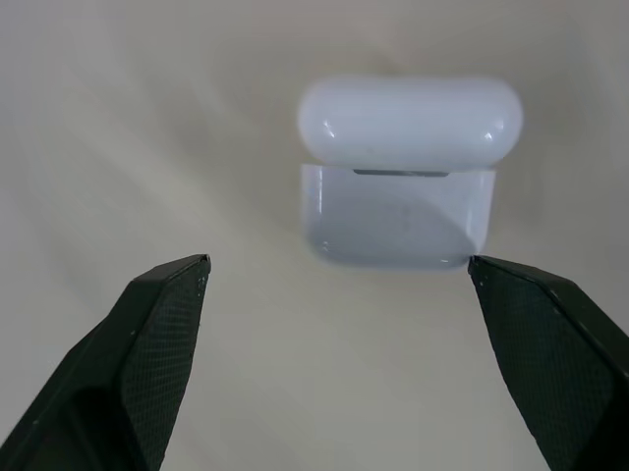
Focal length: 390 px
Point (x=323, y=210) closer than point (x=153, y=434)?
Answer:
No.
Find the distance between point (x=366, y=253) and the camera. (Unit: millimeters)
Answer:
Somewhere near 101mm.
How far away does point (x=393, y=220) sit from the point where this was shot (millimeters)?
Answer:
The depth is 95mm.
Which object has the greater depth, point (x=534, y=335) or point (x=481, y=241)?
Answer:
Point (x=481, y=241) is deeper.
